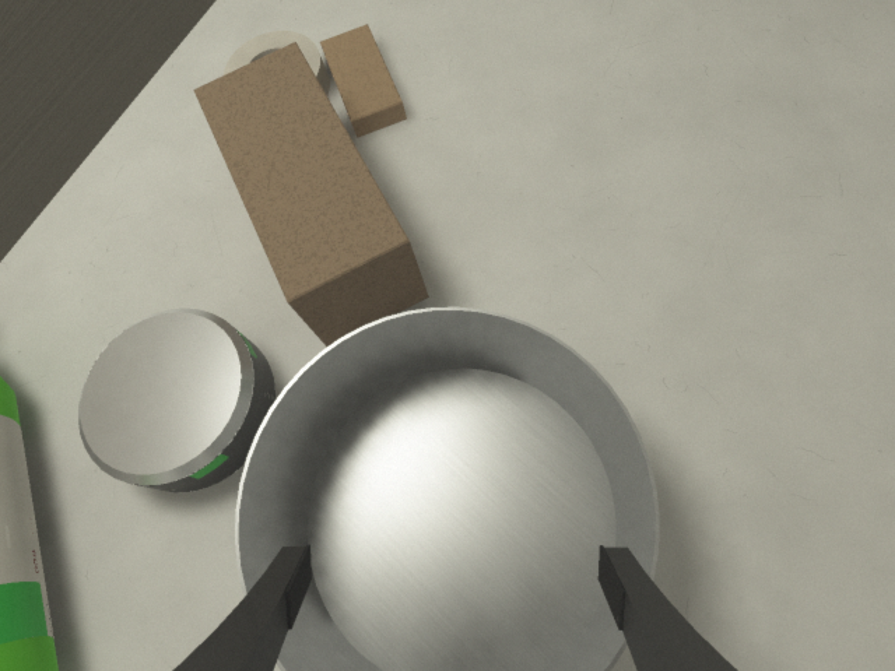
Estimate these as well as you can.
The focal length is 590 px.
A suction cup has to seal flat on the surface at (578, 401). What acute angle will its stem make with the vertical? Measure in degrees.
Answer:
86
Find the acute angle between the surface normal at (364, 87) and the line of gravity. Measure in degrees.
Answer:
0
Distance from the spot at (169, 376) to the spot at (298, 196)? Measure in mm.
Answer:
102
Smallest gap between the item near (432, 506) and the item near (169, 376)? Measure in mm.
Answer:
30
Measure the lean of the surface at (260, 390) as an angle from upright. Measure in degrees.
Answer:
0
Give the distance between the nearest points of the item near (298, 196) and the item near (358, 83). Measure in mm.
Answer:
9
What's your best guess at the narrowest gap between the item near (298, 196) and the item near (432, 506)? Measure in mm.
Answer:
32
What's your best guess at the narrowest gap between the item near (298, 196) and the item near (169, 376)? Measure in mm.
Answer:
30
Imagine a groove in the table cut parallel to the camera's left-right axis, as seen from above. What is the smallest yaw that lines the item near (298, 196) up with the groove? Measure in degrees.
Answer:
63
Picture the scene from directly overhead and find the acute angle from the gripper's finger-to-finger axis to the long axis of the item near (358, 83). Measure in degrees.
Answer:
70
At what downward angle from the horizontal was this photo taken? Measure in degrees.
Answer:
68
